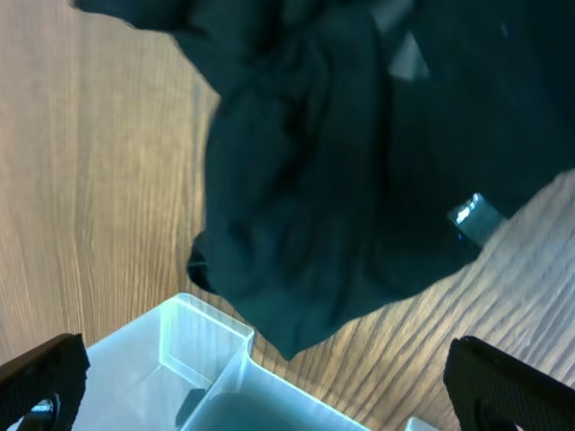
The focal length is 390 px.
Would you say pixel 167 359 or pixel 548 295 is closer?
pixel 548 295

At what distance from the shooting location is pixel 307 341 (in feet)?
0.61

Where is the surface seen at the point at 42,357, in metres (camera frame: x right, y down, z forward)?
(-0.050, 0.029, 0.076)

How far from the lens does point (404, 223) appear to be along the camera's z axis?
0.14 meters

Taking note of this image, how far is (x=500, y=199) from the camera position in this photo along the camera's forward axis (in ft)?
0.44

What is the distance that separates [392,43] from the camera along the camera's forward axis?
130mm

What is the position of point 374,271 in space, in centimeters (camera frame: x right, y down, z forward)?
(3.4, 2.2, 15.5)

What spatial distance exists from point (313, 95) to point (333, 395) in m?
0.19

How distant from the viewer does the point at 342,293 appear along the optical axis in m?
0.16

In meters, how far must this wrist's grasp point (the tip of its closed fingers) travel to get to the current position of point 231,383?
0.20

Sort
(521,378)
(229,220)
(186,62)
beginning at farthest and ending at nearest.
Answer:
(186,62), (229,220), (521,378)

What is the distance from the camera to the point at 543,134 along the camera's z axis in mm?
121

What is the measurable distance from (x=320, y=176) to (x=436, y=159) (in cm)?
4.1

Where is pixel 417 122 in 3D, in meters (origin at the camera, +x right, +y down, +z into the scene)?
(0.044, -0.031, 0.133)

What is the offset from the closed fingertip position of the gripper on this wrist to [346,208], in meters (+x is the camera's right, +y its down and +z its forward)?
(0.027, -0.037, 0.052)

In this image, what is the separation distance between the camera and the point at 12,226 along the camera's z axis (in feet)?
1.17

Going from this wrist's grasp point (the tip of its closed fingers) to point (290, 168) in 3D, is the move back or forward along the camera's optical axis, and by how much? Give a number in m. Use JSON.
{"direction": "forward", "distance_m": 0.054}

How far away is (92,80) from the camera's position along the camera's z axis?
0.24 m

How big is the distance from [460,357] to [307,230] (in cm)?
7.7

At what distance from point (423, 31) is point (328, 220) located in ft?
0.24

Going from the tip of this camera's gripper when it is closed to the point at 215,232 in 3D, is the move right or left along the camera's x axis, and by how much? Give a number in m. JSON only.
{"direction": "left", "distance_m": 0.026}

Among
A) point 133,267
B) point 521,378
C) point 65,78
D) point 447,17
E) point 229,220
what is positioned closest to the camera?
point 521,378

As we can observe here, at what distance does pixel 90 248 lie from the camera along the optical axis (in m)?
0.31

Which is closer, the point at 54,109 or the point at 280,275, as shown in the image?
the point at 280,275

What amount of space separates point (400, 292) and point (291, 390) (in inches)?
5.41

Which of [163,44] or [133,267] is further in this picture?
[133,267]

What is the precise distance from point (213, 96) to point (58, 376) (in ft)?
0.52
